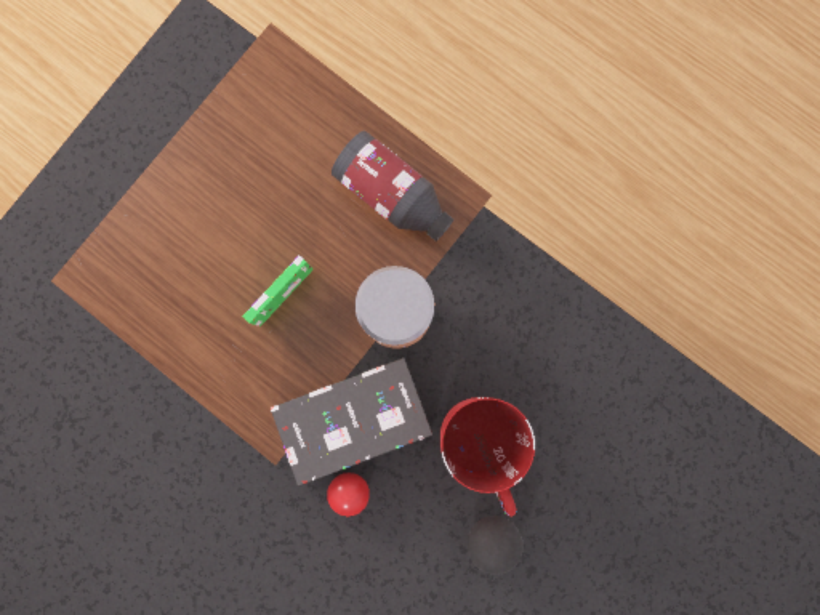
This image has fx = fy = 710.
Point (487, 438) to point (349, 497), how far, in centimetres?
16 cm
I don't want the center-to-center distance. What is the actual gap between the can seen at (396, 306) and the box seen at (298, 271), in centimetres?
7 cm
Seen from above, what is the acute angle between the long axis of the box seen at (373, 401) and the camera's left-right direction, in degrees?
21 degrees
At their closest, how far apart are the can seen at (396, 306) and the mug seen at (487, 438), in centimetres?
8 cm
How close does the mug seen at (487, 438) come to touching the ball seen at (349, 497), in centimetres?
9 cm
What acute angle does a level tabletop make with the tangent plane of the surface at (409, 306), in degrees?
0 degrees
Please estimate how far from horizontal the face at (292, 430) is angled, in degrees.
0 degrees
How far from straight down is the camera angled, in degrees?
5 degrees
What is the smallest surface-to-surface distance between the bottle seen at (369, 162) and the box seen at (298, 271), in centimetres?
9 cm
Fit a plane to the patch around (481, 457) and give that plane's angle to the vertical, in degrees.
90 degrees
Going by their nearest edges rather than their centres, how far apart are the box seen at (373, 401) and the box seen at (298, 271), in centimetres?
9 cm
